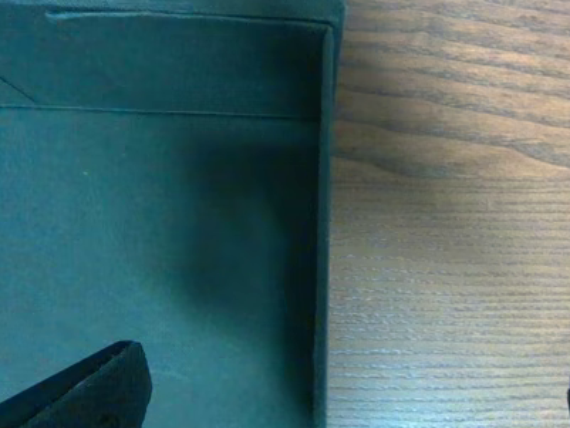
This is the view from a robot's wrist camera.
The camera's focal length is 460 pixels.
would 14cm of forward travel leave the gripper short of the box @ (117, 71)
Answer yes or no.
no
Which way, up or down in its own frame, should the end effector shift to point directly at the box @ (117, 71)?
up
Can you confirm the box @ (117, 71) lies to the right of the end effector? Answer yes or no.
no
